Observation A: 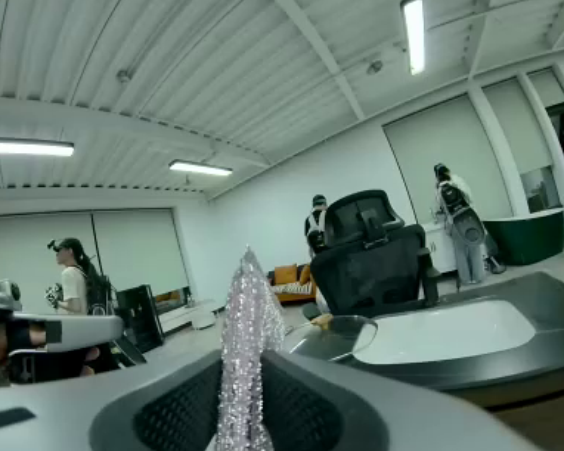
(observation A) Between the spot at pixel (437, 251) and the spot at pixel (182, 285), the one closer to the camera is the spot at pixel (437, 251).
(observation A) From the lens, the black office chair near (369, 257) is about 88.4cm away.
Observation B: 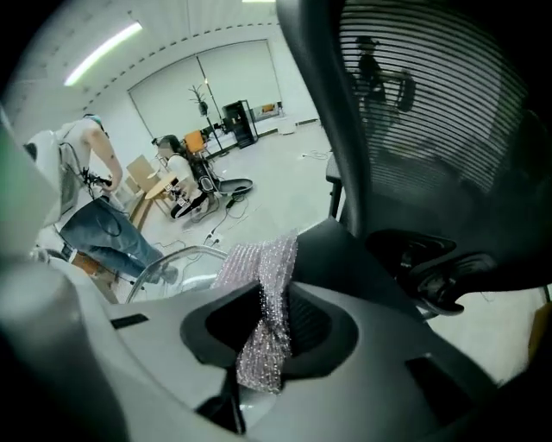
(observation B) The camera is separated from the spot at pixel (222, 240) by 119.7cm.
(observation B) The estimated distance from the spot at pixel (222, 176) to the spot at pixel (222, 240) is 132.7cm.
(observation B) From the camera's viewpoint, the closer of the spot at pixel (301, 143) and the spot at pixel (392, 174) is the spot at pixel (392, 174).
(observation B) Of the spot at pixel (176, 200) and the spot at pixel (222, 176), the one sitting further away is the spot at pixel (222, 176).
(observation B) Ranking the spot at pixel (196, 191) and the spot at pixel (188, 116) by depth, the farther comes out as the spot at pixel (188, 116).
